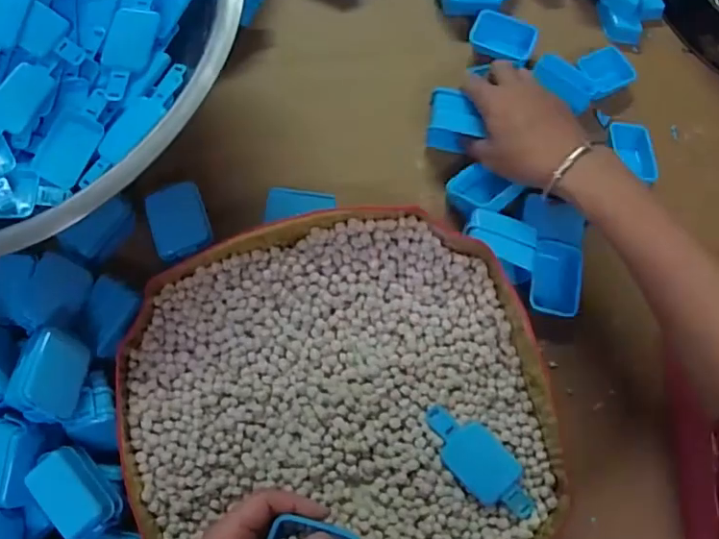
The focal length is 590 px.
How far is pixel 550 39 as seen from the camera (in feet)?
1.77

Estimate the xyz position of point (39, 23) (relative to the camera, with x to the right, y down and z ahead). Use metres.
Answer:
(-0.247, -0.199, 0.388)

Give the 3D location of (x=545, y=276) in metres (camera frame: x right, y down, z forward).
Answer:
(0.143, 0.004, 0.439)

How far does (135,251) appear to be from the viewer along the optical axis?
1.443 feet

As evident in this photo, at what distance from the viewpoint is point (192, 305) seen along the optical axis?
40.8 cm

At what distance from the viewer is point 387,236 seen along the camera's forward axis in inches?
16.97

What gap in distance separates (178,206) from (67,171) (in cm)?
8.8

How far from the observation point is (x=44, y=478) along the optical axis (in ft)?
1.04

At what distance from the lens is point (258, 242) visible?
0.42m

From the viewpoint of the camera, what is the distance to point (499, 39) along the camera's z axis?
19.83 inches

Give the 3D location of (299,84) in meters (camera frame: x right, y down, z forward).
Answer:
(-0.051, -0.165, 0.506)

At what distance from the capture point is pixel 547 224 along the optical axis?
0.46 metres

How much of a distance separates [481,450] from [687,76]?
461mm

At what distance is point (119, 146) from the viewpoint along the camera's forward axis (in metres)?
0.40
